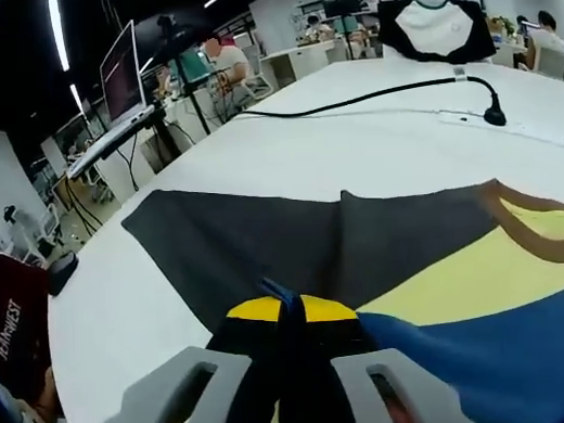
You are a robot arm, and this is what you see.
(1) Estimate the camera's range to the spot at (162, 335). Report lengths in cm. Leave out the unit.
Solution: 14.3
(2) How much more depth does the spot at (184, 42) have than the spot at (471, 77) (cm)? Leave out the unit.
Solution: 109.7
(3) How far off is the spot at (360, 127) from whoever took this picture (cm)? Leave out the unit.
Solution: 28.2
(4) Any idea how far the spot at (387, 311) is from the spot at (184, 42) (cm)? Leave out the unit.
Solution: 194.0
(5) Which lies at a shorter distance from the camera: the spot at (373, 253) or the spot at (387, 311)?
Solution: spot at (387, 311)
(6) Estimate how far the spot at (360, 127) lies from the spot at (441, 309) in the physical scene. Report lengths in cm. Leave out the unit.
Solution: 25.3
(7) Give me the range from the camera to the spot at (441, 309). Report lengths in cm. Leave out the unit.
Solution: 9.5
